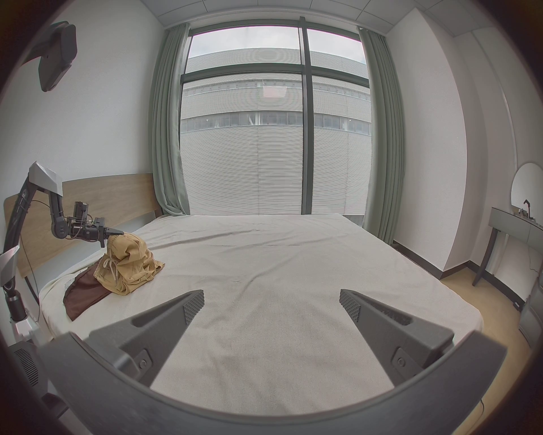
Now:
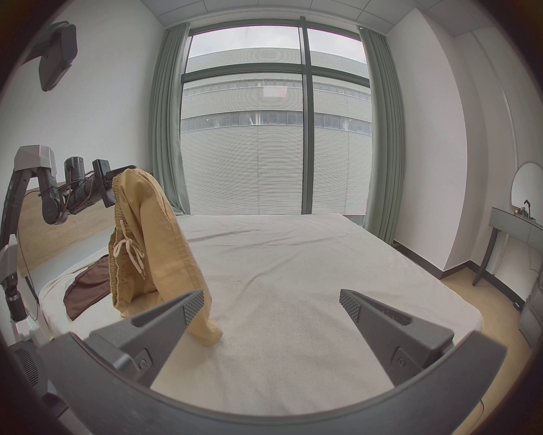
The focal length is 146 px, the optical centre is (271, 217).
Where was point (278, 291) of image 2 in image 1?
[277, 291]
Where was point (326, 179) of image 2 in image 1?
[326, 179]
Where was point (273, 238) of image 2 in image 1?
[273, 238]
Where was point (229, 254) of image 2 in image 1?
[229, 254]
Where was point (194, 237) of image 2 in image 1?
[193, 238]
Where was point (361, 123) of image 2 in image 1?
[361, 124]
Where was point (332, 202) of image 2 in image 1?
[332, 202]
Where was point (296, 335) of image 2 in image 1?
[296, 335]
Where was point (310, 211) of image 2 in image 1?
[309, 211]
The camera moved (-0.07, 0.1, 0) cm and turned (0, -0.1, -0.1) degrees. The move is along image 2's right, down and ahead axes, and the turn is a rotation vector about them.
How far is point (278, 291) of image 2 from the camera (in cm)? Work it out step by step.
Match in image 1: (277, 291)
Lens distortion: small
With the camera's turn undone = (277, 291) rotated by (0, 0.1, 0.1) degrees = (277, 291)
Disparity in x = 277 - 278 = -1 px, too small to triangulate
Depth by eye ≈ 47.6 cm
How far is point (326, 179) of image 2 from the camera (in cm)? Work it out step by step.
Match in image 1: (326, 179)
Lens distortion: small
With the camera's turn undone = (326, 179) rotated by (0, 0.1, 0.1) degrees = (326, 179)
Disparity in x = 326 - 326 = 0 px, too small to triangulate
Depth by eye ≈ 144.7 cm
